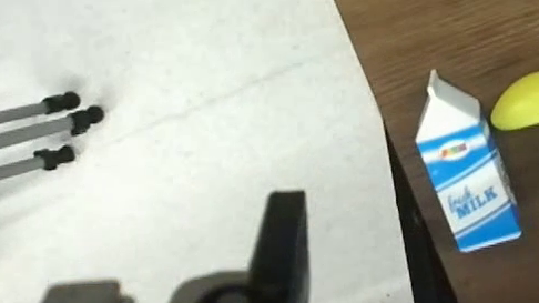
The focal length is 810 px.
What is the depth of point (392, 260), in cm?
136.4
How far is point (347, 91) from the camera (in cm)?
128.6
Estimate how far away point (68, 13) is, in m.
1.266
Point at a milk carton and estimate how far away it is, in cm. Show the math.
Pixel: (453, 138)
Edge pixels: (430, 73), (493, 244)
Span in pixels = √((493 - 430)² + (244 - 73)²) = 182 px
Real span ≈ 10.9 cm
Depth = focal length × real span / span in pixels = 810 × 10.9 / 182 = 48.5 cm
